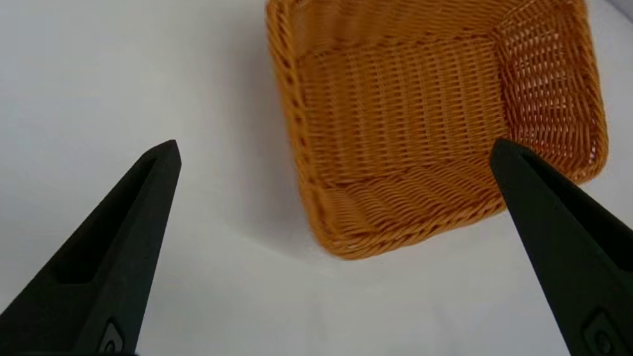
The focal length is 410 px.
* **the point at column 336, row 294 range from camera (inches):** 15
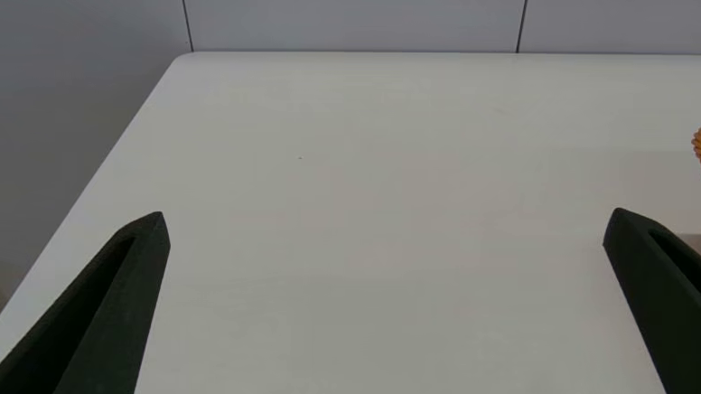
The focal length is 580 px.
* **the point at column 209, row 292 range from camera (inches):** 15
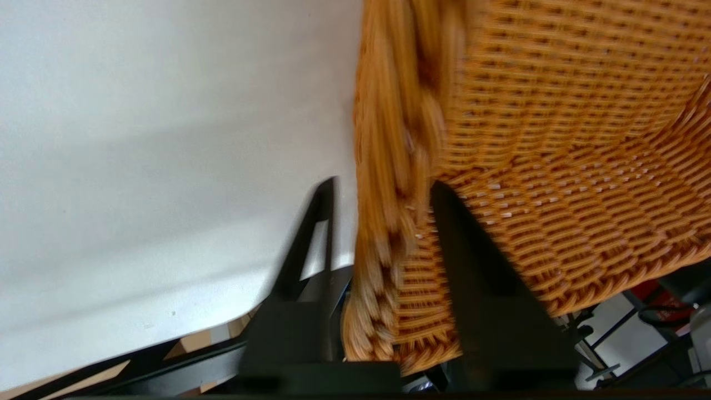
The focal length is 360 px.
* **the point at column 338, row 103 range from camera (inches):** 6
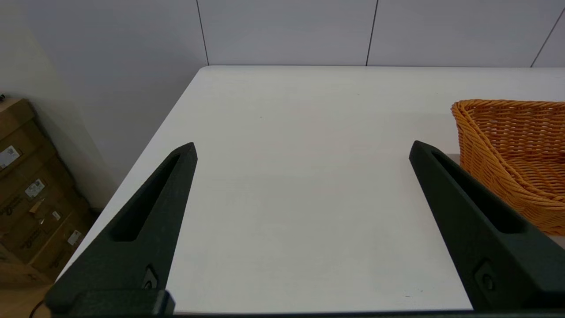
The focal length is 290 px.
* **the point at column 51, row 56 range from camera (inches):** 28
